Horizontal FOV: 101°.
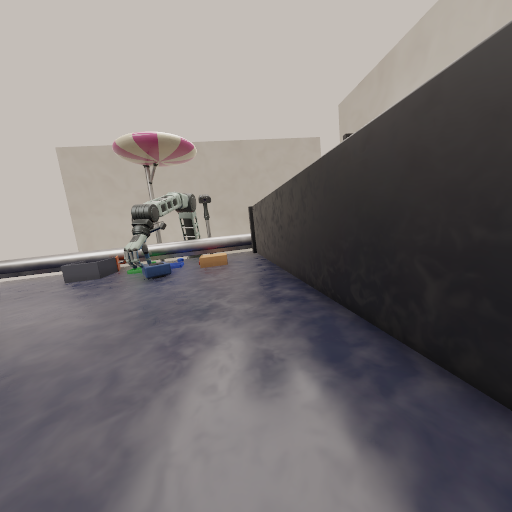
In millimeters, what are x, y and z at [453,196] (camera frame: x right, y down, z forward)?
(168, -50, 178)

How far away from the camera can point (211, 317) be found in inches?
15.07

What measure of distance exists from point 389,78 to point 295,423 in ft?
12.32

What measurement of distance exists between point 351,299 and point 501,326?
190mm

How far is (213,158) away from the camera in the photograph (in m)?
4.65

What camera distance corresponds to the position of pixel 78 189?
4.28m

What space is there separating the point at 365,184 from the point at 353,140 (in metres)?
0.07

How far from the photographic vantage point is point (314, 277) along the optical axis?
476 millimetres

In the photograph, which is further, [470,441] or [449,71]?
[449,71]

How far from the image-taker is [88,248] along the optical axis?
4446 mm

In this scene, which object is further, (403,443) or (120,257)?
(120,257)

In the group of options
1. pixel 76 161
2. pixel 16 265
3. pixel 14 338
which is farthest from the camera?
pixel 76 161

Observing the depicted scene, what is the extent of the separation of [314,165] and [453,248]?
0.29 m

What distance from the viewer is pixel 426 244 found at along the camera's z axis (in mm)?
206

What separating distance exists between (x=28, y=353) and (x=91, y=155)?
539.9cm

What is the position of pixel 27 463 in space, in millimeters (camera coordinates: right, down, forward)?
(-170, 154, 156)

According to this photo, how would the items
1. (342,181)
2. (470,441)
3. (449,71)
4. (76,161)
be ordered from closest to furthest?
1. (470,441)
2. (449,71)
3. (342,181)
4. (76,161)

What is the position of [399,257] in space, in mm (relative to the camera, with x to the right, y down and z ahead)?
(164, 2, 240)

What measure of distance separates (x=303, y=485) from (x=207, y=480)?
6.0 cm

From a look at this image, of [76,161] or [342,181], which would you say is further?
[76,161]

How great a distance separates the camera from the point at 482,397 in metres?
0.17

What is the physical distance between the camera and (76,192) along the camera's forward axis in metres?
4.28

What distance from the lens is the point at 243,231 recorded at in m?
4.96
